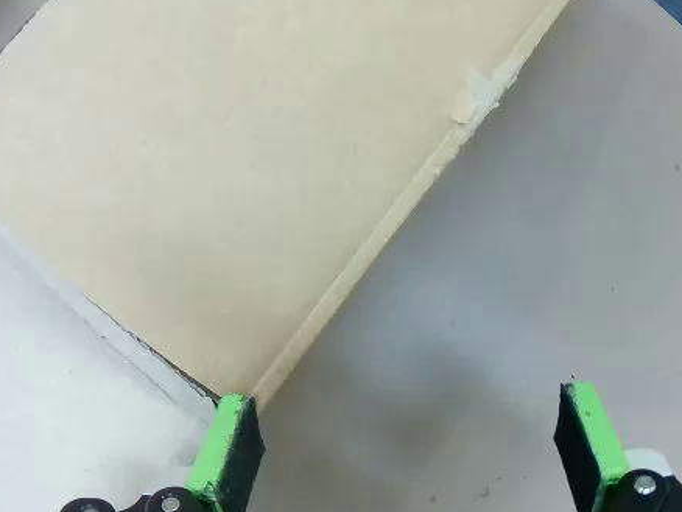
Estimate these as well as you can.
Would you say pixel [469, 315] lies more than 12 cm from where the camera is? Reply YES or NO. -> YES
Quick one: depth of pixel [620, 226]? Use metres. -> Maybe 0.283 m.
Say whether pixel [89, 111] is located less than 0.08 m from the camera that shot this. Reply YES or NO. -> NO
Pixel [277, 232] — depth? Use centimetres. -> It's roughly 16.9 cm from the lens.
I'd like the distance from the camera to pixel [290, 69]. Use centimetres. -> Estimated at 17.3 cm.
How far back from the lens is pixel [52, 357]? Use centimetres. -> 26.4 cm from the camera.
